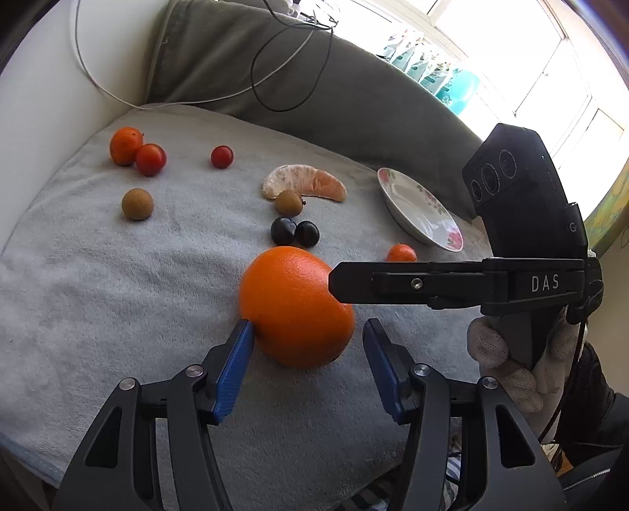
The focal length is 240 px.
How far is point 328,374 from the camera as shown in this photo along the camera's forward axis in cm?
14.9

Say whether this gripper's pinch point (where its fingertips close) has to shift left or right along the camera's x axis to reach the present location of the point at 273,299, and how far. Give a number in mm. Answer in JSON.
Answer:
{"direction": "left", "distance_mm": 18}

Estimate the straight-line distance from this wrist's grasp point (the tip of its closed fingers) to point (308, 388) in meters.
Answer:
0.046

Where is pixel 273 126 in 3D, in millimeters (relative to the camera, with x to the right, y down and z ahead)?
(-62, -229, 364)

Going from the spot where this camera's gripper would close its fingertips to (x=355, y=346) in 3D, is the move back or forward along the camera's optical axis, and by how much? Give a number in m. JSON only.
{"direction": "forward", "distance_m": 0.041}

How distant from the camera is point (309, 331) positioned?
4.46 inches

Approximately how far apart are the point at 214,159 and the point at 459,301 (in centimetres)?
25.2

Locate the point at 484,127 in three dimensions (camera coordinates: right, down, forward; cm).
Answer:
(111.4, -84.9, 106.7)

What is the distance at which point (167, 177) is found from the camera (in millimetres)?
196

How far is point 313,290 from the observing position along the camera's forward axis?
12.0 centimetres

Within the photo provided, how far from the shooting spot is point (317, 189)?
0.909 feet

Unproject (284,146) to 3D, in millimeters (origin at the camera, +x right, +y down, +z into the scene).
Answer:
(-37, -168, 326)

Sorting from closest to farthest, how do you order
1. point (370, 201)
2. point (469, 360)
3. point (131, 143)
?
point (131, 143)
point (469, 360)
point (370, 201)

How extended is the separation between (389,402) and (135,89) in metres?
0.461

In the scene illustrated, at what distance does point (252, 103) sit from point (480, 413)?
0.438 metres

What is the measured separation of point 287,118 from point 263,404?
39.9 cm

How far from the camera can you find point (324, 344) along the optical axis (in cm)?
11.6

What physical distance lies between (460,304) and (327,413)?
4.21 inches

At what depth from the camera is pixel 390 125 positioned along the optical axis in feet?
1.231

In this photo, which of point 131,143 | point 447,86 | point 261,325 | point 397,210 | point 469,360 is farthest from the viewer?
point 447,86

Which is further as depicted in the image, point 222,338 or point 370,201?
point 370,201

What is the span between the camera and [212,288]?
152mm

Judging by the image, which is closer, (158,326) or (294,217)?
(158,326)

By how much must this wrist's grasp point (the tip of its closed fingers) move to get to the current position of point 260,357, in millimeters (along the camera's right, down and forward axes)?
(-30, 24, 7)

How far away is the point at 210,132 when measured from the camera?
0.884 ft

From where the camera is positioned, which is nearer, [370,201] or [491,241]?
[491,241]

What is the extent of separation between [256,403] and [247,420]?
1.2cm
